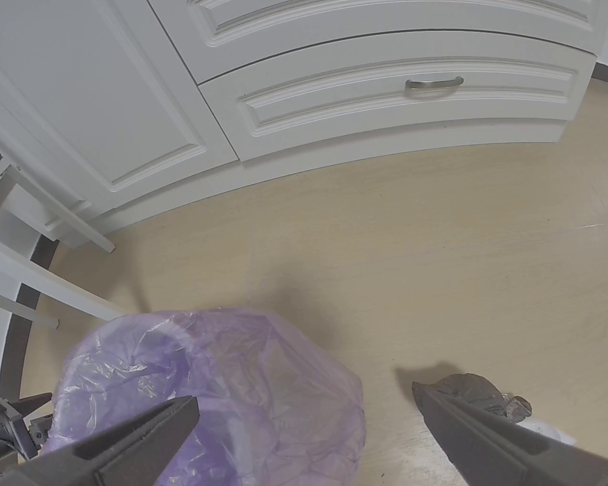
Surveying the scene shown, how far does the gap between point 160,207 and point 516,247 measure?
32.06 inches

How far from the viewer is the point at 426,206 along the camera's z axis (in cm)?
43.8

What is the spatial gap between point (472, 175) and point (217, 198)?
585 mm

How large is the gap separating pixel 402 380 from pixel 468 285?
182 millimetres

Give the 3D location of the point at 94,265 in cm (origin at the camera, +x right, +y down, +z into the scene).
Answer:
(-65.5, 5.0, 62.6)

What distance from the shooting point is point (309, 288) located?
410mm

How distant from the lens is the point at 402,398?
0.282 metres

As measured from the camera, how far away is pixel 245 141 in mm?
475

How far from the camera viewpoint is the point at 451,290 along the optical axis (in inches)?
13.59

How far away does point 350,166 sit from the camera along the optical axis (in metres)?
0.541

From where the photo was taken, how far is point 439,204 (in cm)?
43.3

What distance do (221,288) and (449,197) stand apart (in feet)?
1.561

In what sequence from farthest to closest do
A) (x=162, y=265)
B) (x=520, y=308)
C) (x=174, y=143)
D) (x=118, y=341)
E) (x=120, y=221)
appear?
(x=120, y=221), (x=162, y=265), (x=174, y=143), (x=520, y=308), (x=118, y=341)

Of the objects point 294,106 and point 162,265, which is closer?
point 294,106

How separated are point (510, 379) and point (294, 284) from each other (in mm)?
373

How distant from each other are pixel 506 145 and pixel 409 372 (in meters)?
0.567

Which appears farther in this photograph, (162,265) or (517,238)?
(162,265)

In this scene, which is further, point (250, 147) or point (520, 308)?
point (250, 147)

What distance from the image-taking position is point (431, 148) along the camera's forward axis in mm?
509

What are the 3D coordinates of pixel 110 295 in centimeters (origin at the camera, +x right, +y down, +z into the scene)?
(-51.6, 12.3, 53.8)

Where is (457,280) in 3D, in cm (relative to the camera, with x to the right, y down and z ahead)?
(24.4, 5.4, 35.0)

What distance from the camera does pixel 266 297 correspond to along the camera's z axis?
1.380 feet

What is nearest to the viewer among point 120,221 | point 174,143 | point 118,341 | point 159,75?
point 118,341
